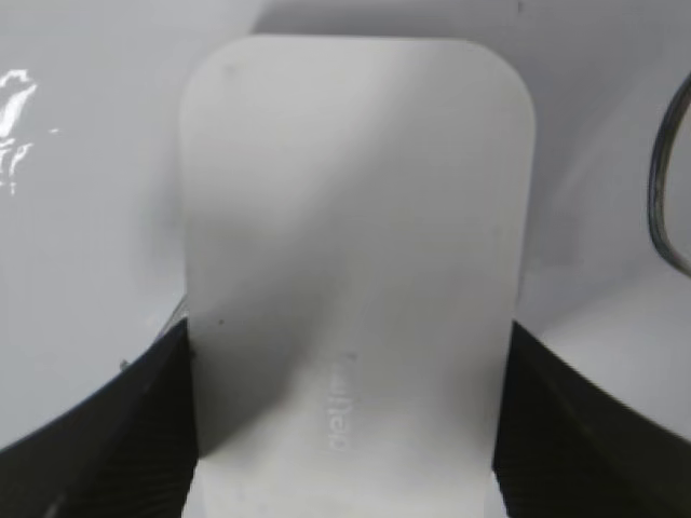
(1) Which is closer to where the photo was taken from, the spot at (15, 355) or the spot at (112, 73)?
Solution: spot at (112, 73)
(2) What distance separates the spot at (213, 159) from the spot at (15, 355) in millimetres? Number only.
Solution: 111
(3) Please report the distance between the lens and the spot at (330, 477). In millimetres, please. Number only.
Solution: 104
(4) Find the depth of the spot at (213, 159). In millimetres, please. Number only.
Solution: 89
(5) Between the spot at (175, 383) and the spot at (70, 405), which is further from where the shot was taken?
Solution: spot at (70, 405)
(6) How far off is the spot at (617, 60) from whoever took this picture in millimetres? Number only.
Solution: 114
